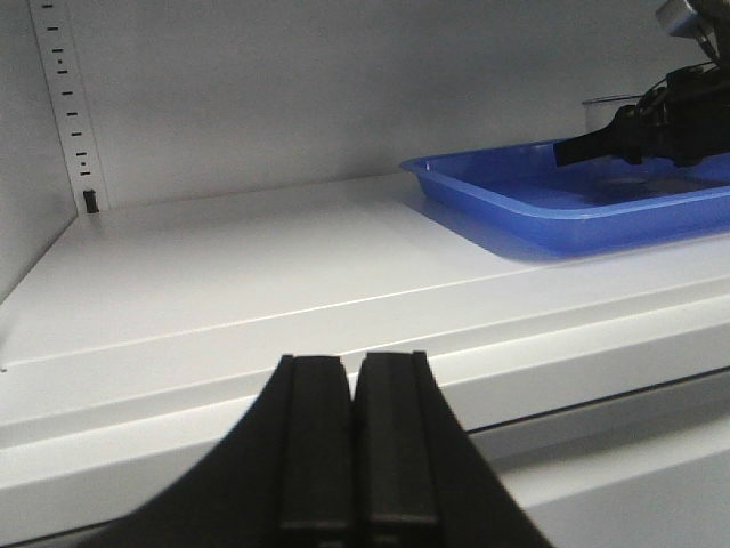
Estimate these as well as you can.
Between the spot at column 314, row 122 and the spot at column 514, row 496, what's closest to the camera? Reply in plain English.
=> Out of the spot at column 314, row 122 and the spot at column 514, row 496, closest to the camera is the spot at column 514, row 496.
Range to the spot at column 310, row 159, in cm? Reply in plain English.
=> The camera sees the spot at column 310, row 159 at a depth of 63.3 centimetres.
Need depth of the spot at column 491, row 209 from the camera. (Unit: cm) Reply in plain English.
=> From the look of it, the spot at column 491, row 209 is 37.4 centimetres from the camera.
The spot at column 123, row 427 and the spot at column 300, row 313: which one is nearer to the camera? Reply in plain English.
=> Measured from the camera, the closer of the spot at column 123, row 427 and the spot at column 300, row 313 is the spot at column 123, row 427.
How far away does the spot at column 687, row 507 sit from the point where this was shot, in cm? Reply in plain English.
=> Along the camera's viewing axis, the spot at column 687, row 507 is 27.6 centimetres out.
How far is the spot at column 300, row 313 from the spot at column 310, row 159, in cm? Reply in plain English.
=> The actual distance between the spot at column 300, row 313 and the spot at column 310, row 159 is close to 36.4 centimetres.
